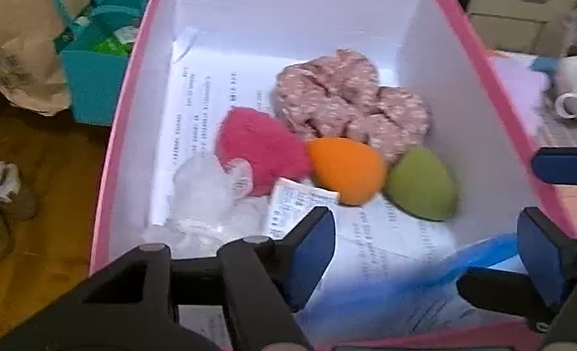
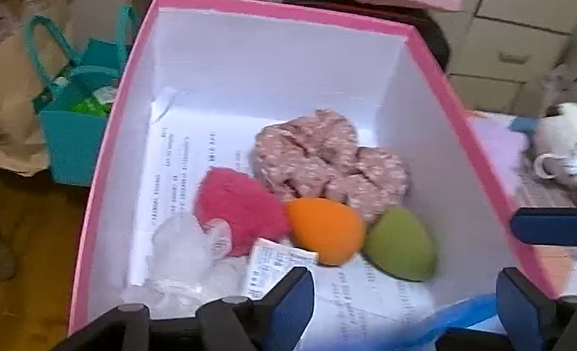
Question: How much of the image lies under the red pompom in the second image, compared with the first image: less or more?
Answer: Less.

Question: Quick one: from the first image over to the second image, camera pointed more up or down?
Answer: Up.

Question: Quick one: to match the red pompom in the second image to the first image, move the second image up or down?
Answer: Up.

